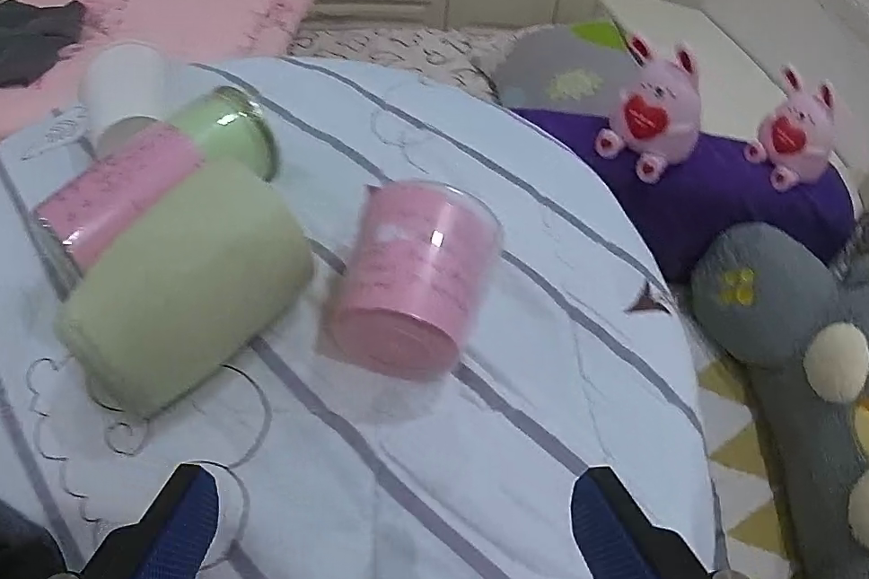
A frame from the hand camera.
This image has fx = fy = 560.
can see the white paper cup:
Y
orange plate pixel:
Orange plate not found
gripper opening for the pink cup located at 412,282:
5.9 centimeters
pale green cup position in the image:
183,300
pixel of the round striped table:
403,569
